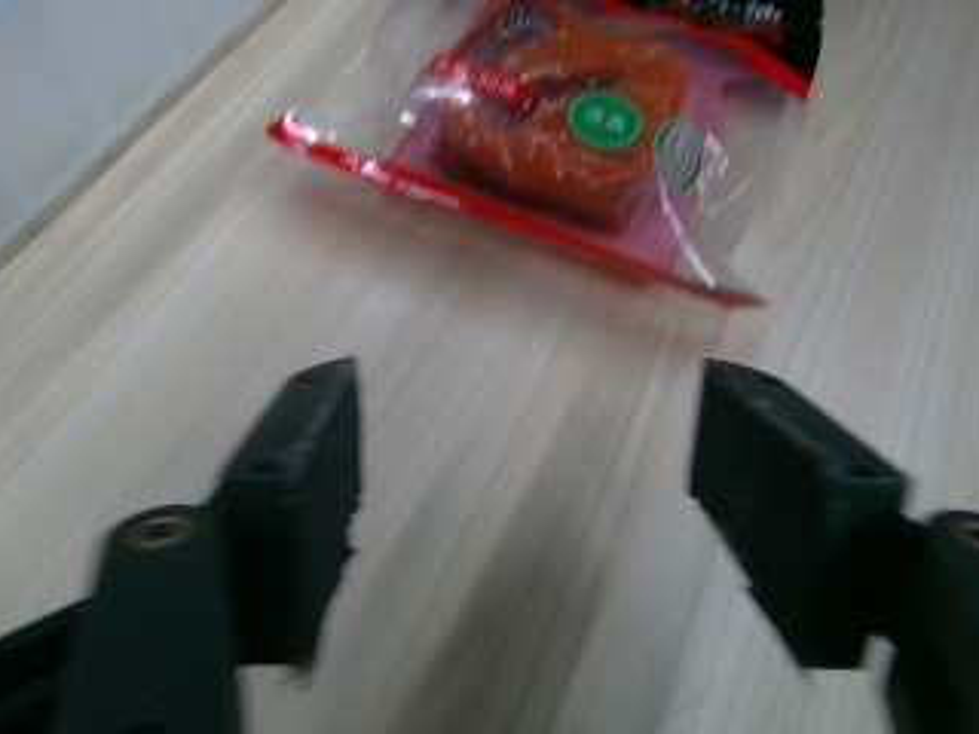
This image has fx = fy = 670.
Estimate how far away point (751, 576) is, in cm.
8.5
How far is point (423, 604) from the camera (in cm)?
12.3
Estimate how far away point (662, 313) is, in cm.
15.4
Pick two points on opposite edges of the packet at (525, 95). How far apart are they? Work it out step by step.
Physical size ≈ 12.0 cm
Edge pixels: (359, 56), (785, 157)
Size in pixels = √((785 - 359)² + (157 - 56)²) = 438 px
